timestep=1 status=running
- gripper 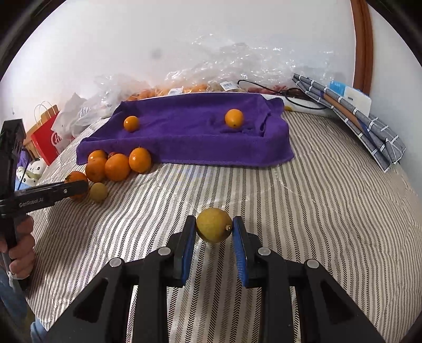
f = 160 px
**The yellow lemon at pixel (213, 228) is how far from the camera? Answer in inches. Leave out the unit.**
4.0

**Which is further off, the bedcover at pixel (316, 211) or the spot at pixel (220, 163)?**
spot at pixel (220, 163)

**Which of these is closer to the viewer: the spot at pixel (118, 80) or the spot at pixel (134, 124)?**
spot at pixel (134, 124)

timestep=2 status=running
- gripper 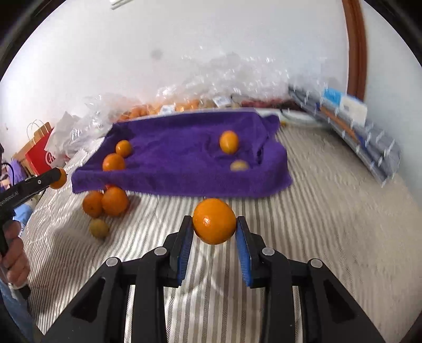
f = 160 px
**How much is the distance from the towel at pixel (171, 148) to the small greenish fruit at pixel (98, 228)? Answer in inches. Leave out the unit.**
7.6

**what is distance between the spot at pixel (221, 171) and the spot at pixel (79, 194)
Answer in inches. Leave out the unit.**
11.0

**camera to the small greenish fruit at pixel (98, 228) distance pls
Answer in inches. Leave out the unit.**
6.3

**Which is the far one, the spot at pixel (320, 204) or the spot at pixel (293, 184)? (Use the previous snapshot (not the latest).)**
spot at pixel (293, 184)

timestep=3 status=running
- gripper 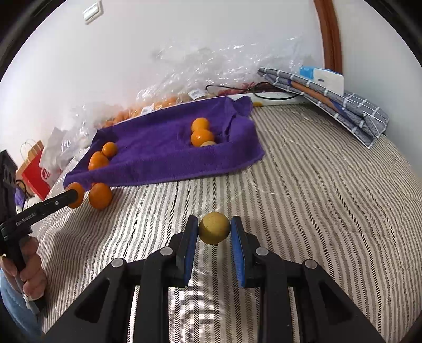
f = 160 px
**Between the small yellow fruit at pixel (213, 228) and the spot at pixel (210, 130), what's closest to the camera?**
small yellow fruit at pixel (213, 228)

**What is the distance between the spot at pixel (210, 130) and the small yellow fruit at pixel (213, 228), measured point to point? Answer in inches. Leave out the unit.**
7.8

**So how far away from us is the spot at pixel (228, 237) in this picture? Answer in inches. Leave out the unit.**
5.4

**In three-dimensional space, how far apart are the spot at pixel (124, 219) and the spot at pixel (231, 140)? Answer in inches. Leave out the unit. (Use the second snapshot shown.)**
7.6

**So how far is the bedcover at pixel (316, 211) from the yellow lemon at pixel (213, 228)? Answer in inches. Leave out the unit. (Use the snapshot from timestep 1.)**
4.6

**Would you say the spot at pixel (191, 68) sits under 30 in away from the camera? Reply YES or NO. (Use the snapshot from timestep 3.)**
YES

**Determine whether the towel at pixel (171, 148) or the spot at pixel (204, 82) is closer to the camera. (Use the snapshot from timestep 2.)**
towel at pixel (171, 148)

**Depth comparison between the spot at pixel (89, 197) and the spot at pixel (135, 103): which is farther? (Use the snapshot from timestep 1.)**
spot at pixel (135, 103)

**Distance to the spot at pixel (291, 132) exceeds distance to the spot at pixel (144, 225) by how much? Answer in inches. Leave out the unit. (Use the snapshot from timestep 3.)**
3.2

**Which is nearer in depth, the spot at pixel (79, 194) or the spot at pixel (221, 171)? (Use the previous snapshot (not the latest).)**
spot at pixel (221, 171)

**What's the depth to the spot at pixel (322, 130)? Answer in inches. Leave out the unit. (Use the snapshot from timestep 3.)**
9.2

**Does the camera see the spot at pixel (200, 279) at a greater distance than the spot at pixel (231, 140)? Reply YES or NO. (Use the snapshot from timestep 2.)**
NO

